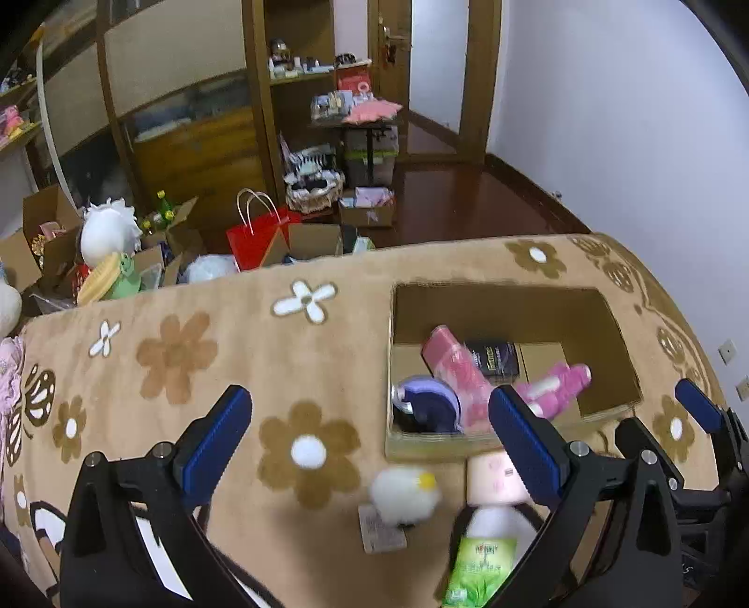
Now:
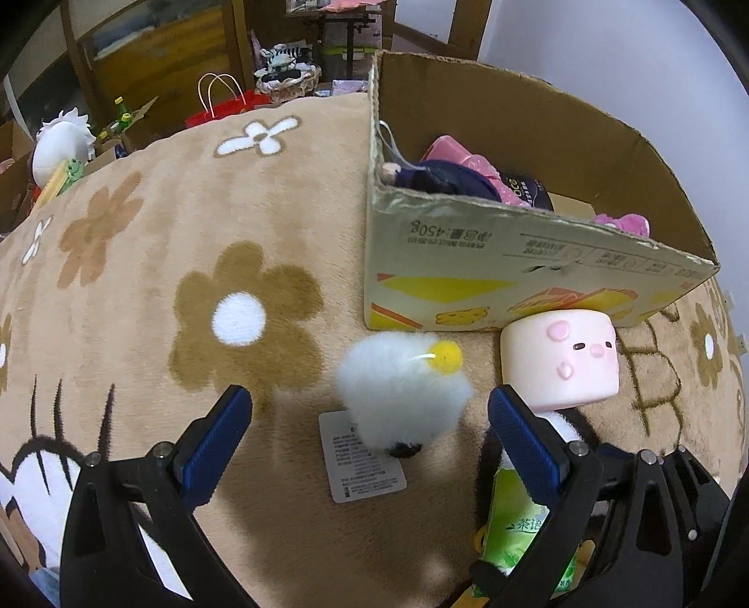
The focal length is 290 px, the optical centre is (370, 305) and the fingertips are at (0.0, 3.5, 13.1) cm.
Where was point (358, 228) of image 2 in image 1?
[381, 392]
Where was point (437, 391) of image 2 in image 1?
[421, 500]
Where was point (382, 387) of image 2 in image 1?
[393, 497]
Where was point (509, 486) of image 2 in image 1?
[467, 546]
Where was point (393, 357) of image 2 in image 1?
[398, 482]
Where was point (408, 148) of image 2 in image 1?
[415, 335]
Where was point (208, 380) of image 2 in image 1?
[288, 485]
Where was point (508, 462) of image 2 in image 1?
[469, 532]
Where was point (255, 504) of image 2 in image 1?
[317, 555]
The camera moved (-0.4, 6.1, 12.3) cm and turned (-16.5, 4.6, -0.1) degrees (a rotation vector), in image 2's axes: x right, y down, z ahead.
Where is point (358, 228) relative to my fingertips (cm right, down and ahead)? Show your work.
Same point in image 1: (381, 392)
Lens distortion: too large to triangulate
Estimated depth ~ 20.2 cm
Right of the camera ~ -0.9 cm
Down from the camera ~ -5.5 cm
From the fingertips = (right, down, depth) - fingertips = (-0.9, -5.5, 20.2) - (0.0, 3.5, 13.1) = (-0.9, -9.0, 7.1) cm
Would the fingertips close on that exact spot? no
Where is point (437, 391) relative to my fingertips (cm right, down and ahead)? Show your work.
Same point in image 1: (421, 500)
Lens distortion: too large to triangulate
Estimated depth ~ 11.4 cm
Right of the camera ~ 2.8 cm
Down from the camera ~ 3.5 cm
From the fingertips = (right, down, depth) - fingertips = (2.8, 3.5, 11.4) - (0.0, 3.5, 13.1) = (2.8, 0.0, -1.7) cm
Would the fingertips close on that exact spot? maybe
